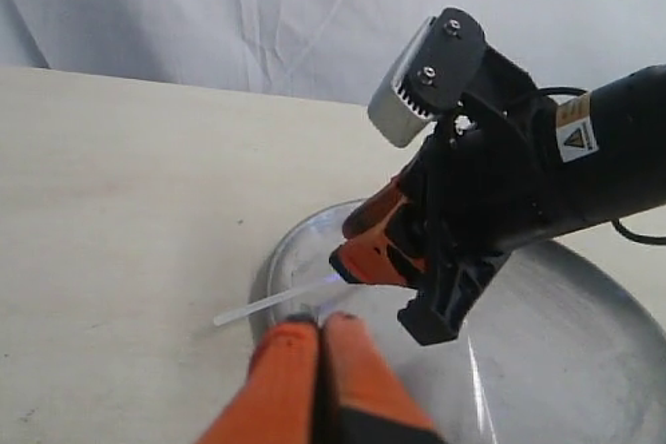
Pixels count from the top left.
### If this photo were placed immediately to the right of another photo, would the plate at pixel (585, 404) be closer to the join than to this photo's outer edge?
no

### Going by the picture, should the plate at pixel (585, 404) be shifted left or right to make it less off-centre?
left

